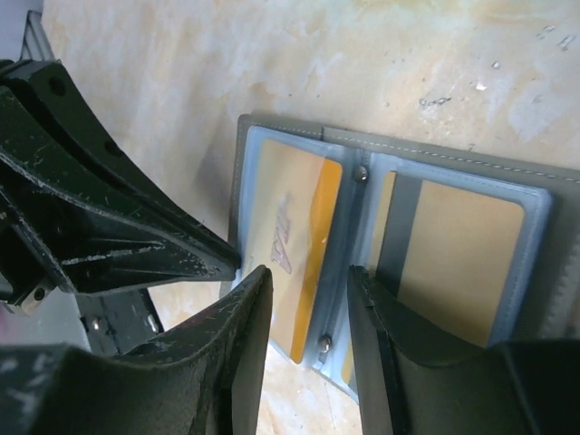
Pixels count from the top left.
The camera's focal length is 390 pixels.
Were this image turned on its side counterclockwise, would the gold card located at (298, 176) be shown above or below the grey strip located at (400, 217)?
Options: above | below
below

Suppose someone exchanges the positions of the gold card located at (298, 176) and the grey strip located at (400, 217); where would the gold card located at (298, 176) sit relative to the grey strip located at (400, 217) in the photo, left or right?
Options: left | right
right

